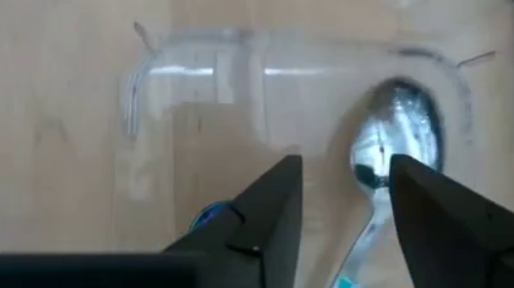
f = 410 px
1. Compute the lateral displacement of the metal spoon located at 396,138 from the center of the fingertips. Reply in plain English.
Best guess: 1.1 inches right.
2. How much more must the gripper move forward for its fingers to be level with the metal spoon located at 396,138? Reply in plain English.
Approx. 2.4 inches.
